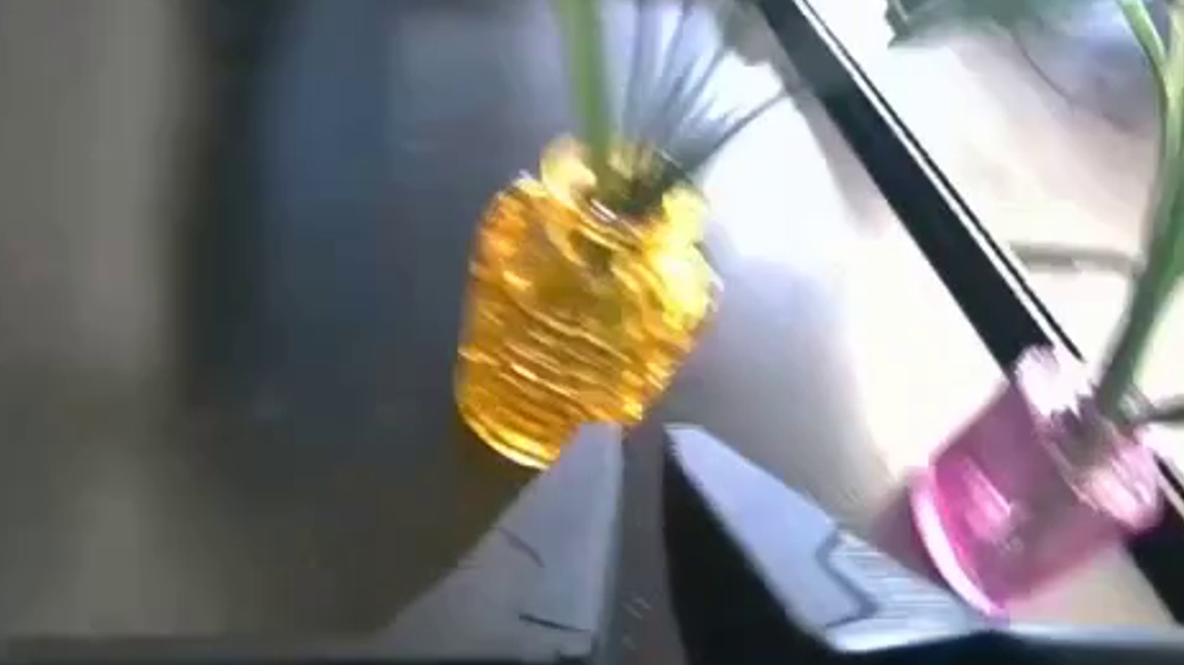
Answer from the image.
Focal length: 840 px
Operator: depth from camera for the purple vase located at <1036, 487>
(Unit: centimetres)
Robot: It's roughly 26.3 cm from the lens.
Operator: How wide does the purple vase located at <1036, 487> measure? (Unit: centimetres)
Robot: Roughly 7.7 cm.
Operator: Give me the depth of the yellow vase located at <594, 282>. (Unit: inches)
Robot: Approximately 8.9 in.
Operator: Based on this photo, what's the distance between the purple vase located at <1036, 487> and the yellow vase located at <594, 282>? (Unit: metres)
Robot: It's about 0.159 m.
